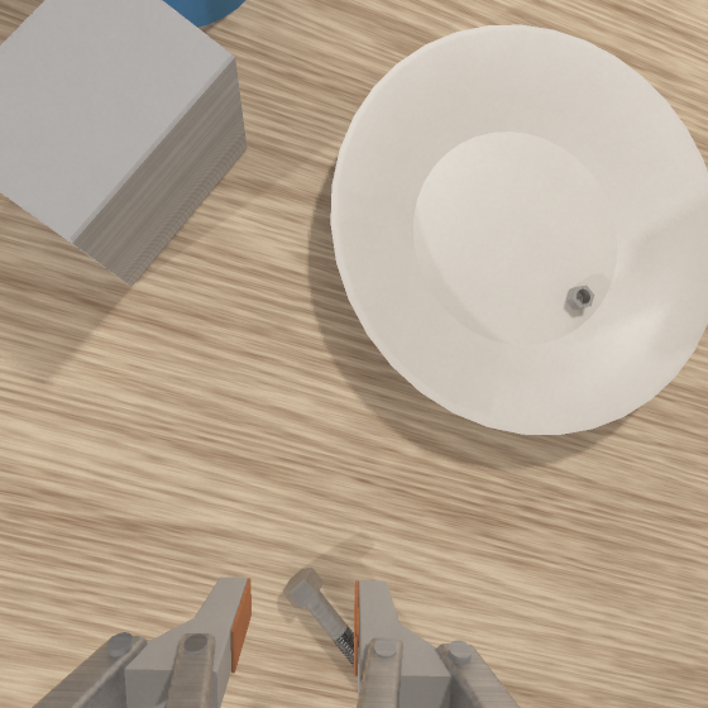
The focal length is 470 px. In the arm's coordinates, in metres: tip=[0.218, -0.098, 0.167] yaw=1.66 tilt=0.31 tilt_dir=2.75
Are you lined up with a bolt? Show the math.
Bolt: pixel (320, 608)
Going straight down, the gripper lands at: (294, 523)
Gap right in the picture ~ 0.010 m
Gap up in the picture ~ -0.029 m
Picture right, in the arm's axes = (cos(yaw), sin(yaw)) = (cos(1.66), sin(1.66)) = (-0.089, 0.996)
Picture up, in the arm's axes = (-sin(yaw), cos(yaw)) = (-0.996, -0.089)
Move = gap right * picture right + gap up * picture up = 0.010 * (-0.089, 0.996) + (-0.029) * (-0.996, -0.089) = (0.028, 0.013) m
Target = tip + move = (0.218, -0.098) + (0.028, 0.013) = (0.246, -0.085) m
Length of the move = sqrt(0.028**2 + 0.013**2) = 0.031 m
Lined up (within 0.02 m)? 0.031 >= 0.02, so no
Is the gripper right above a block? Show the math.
Block: pixel (115, 124)
Going straight down, the gripper lands at: (294, 523)
Gap right in the picture ~ -0.058 m
Gap up in the picture ~ 0.128 m
Picture right, in the arm's axes = (cos(yaw), sin(yaw)) = (cos(1.66), sin(1.66)) = (-0.089, 0.996)
Picture up, in the arm's axes = (-sin(yaw), cos(yaw)) = (-0.996, -0.089)
Move = gap right * picture right + gap up * picture up = -0.058 * (-0.089, 0.996) + 0.128 * (-0.996, -0.089) = (-0.122, -0.069) m
Target = tip + move = (0.218, -0.098) + (-0.122, -0.069) = (0.096, -0.167) m
Length of the move = sqrt((-0.122)**2 + (-0.069)**2) = 0.140 m
Lined up (within 0.02 m)? 0.140 >= 0.02, so no
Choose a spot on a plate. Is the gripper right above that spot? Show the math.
Plate: pixel (520, 221)
Going straight down, the gripper lands at: (294, 523)
Gap right in the picture ~ 0.096 m
Gap up in the picture ~ 0.131 m
Picture right, in the arm's axes = (cos(yaw), sin(yaw)) = (cos(1.66), sin(1.66)) = (-0.089, 0.996)
Picture up, in the arm's axes = (-sin(yaw), cos(yaw)) = (-0.996, -0.089)
Move = gap right * picture right + gap up * picture up = 0.096 * (-0.089, 0.996) + 0.131 * (-0.996, -0.089) = (-0.139, 0.084) m
Target = tip + move = (0.218, -0.098) + (-0.139, 0.084) = (0.079, -0.014) m
Length of the move = sqrt((-0.139)**2 + 0.084**2) = 0.162 m
Lined up (within 0.02 m)? 0.162 >= 0.02, so no
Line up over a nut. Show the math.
Nut: pixel (585, 297)
Going straight down, the gripper lands at: (294, 523)
Gap right in the picture ~ 0.126 m
Gap up in the picture ~ 0.098 m
Picture right, in the arm's axes = (cos(yaw), sin(yaw)) = (cos(1.66), sin(1.66)) = (-0.089, 0.996)
Picture up, in the arm's axes = (-sin(yaw), cos(yaw)) = (-0.996, -0.089)
Move = gap right * picture right + gap up * picture up = 0.126 * (-0.089, 0.996) + 0.098 * (-0.996, -0.089) = (-0.109, 0.117) m
Target = tip + move = (0.218, -0.098) + (-0.109, 0.117) = (0.109, 0.019) m
Length of the move = sqrt((-0.109)**2 + 0.117**2) = 0.160 m
Lined up to begin with (within 0.02 m)? 0.160 >= 0.02, so no
